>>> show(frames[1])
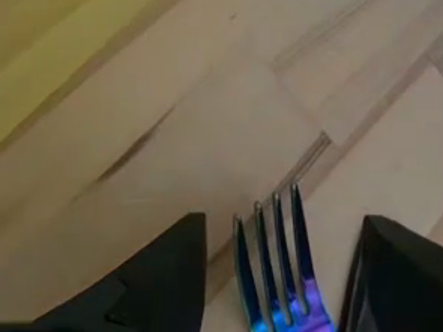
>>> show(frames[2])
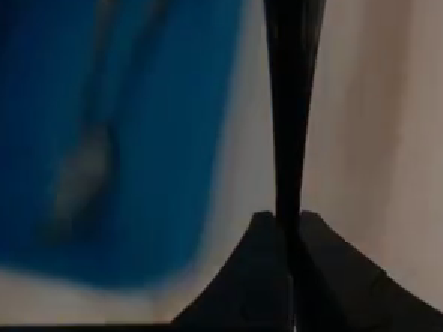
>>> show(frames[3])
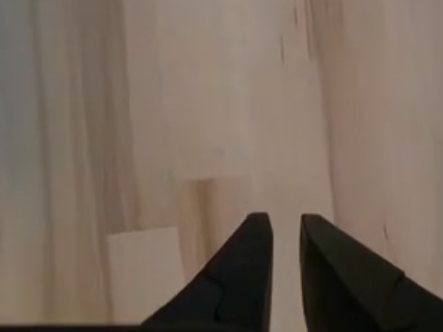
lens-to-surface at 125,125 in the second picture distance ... 29.3 cm
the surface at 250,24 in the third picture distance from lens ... 28.9 cm
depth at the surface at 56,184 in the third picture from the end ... 12.8 cm
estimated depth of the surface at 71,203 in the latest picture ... 28.5 cm
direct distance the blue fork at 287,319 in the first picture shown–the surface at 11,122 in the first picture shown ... 9.4 cm
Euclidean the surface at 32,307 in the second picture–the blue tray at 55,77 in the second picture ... 13.9 cm
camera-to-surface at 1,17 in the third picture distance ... 28.4 cm
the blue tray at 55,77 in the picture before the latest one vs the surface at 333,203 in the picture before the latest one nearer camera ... the surface at 333,203 in the picture before the latest one
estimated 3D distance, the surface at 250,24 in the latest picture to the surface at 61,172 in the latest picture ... 14.0 cm
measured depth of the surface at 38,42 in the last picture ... 28.4 cm
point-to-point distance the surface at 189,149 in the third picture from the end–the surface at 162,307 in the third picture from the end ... 7.6 cm
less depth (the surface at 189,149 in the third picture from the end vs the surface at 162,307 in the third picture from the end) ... the surface at 162,307 in the third picture from the end
